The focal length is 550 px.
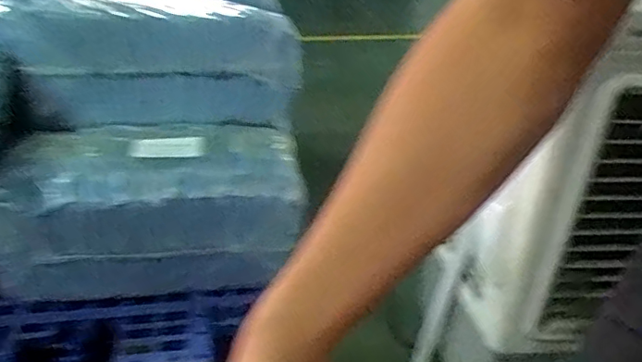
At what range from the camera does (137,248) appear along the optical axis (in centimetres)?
98.5

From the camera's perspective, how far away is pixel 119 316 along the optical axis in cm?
103.3

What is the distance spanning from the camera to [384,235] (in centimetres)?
32.3

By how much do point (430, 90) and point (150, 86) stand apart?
0.929 m

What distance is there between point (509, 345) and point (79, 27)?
0.962m

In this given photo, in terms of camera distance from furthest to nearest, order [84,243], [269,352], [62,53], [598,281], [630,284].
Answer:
1. [62,53]
2. [84,243]
3. [598,281]
4. [630,284]
5. [269,352]

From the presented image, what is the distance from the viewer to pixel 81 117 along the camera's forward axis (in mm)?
1093

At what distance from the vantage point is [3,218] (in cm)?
90.4

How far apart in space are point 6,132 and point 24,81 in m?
0.119

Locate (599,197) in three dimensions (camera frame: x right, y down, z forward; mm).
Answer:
(376, 22, 753)

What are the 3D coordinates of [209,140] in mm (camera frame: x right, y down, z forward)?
(-226, -83, 1119)

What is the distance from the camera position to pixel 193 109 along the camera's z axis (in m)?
1.171

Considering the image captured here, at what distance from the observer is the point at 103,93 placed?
110.0 centimetres

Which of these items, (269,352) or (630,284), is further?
(630,284)

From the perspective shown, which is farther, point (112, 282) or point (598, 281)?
point (112, 282)

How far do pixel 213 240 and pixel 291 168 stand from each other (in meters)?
0.211

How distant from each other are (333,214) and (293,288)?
5.0 centimetres

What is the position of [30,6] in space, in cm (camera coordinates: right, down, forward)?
(-57.7, -34.8, 108.9)

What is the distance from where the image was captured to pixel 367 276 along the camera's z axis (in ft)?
1.066

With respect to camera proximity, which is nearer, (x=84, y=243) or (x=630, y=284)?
(x=630, y=284)

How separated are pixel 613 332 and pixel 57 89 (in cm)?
101.7

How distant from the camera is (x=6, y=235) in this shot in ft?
3.050

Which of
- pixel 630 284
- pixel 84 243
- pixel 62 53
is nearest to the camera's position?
pixel 630 284
